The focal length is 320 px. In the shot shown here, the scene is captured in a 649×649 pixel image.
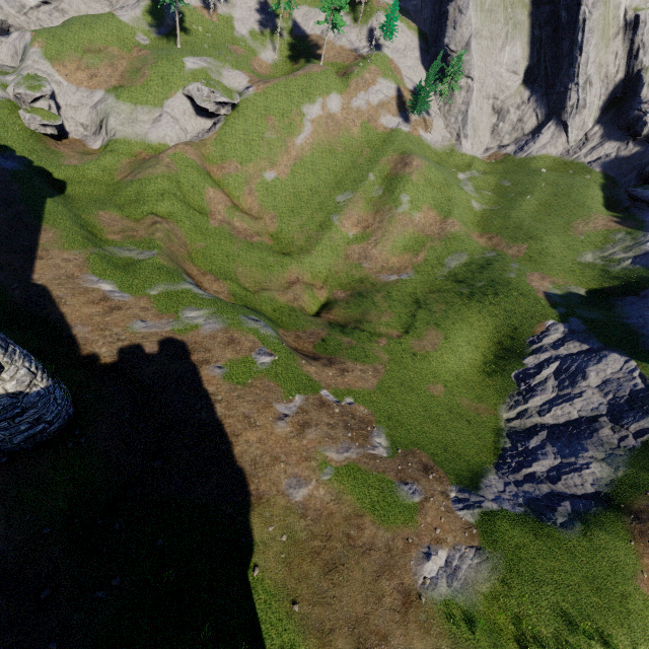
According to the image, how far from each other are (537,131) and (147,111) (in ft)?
216

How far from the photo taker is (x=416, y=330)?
35.8 m

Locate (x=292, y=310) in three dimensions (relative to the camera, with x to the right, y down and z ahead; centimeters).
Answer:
(-362, -155, 3678)

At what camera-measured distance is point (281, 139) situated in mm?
49781

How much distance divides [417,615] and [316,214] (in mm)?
44435

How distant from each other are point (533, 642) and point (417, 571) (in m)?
6.00

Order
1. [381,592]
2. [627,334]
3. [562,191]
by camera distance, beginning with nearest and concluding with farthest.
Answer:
[381,592], [627,334], [562,191]

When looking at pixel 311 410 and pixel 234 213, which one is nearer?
pixel 311 410

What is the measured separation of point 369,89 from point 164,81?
107 feet

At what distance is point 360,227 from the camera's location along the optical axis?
4753 cm

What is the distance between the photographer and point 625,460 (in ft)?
76.6

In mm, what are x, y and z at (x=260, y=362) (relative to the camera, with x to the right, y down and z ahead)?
(-4812, 2842, 24250)

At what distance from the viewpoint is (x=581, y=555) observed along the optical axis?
58.6 feet

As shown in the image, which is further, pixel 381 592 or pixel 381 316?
pixel 381 316

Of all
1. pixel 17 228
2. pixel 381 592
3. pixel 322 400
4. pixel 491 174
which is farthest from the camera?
pixel 491 174

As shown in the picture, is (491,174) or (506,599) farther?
(491,174)

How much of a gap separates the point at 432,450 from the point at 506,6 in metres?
77.3

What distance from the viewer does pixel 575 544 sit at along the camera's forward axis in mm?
18328

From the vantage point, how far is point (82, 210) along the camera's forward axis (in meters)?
33.5

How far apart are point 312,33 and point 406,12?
25916mm

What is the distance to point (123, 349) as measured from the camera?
21875mm

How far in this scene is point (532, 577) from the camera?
16.9 meters

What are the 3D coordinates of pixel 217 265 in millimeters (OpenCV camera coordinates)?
(-12003, -6656, 36406)
